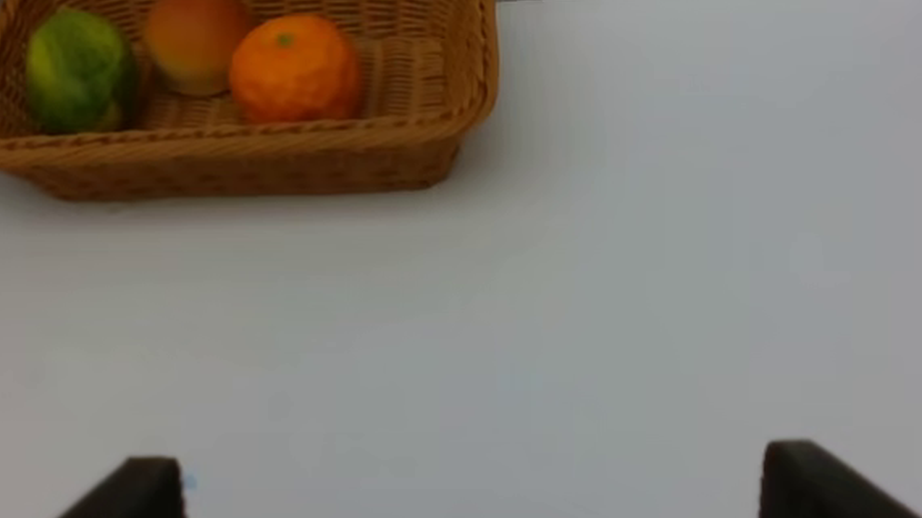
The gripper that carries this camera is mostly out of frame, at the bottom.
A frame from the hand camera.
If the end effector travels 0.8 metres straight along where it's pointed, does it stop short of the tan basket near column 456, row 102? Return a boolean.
false
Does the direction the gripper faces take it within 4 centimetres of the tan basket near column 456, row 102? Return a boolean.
false
